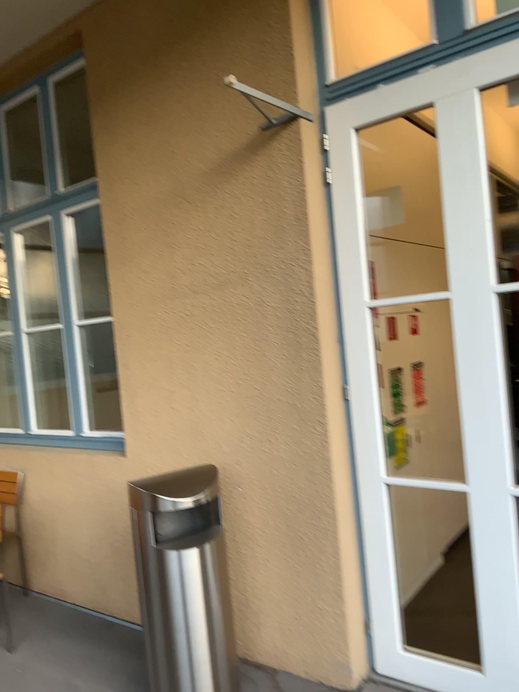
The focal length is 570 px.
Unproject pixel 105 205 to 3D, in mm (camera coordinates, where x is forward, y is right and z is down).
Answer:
(3309, -880, -765)

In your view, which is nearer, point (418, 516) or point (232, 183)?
point (232, 183)

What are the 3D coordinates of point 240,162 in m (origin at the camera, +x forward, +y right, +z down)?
(2.72, -0.08, -0.83)

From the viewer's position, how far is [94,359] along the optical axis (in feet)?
12.3

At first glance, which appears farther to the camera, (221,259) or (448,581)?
(448,581)

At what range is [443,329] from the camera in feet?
13.9

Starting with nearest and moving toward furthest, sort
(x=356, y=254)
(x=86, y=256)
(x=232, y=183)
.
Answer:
(x=356, y=254) → (x=232, y=183) → (x=86, y=256)

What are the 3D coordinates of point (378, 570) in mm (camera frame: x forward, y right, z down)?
(2625, 548, 1059)

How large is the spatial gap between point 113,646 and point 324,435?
175cm

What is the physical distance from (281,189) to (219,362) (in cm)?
89

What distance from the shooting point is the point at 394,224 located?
3.71 m

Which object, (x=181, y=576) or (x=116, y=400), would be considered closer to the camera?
(x=181, y=576)

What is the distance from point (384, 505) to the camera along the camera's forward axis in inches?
105

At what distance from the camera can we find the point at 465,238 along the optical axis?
2.23 metres

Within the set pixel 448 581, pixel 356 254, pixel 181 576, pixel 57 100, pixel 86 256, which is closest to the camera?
pixel 181 576

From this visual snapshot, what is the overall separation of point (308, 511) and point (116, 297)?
1.61 meters

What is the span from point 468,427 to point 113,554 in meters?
2.26

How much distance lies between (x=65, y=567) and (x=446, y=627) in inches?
94.4

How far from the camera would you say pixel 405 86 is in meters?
2.36

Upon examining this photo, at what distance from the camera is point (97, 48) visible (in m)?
3.25

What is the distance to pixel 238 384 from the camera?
2.81 m

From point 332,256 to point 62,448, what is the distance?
7.52 ft

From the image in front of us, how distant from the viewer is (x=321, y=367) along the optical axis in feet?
8.32
